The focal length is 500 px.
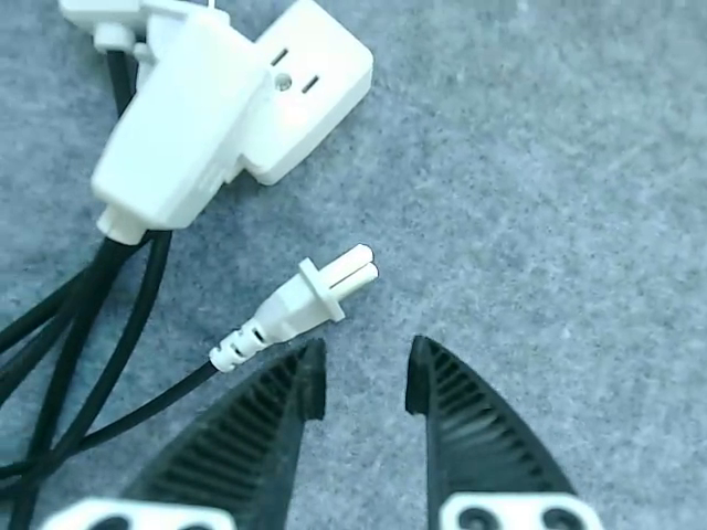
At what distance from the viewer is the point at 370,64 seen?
0.467ft

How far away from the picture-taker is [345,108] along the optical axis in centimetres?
14.9

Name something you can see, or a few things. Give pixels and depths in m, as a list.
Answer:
- loose plug (322, 292): 0.139 m

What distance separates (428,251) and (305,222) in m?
0.039

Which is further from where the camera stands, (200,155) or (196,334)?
(196,334)

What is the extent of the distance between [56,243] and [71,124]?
37 millimetres

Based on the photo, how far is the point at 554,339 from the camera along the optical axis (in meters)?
0.156

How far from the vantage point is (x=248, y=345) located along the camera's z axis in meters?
0.139

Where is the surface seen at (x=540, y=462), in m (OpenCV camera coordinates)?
(0.030, 0.034, 0.086)

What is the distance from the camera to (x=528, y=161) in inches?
6.34

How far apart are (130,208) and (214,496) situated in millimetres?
66

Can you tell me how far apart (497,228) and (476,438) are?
8.2cm

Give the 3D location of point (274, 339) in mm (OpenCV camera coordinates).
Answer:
(-26, 21, 141)

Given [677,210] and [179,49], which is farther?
[677,210]

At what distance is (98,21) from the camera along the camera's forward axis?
0.473ft

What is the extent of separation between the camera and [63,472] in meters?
0.145

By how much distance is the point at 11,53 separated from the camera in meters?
0.155

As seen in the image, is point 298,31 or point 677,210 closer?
point 298,31
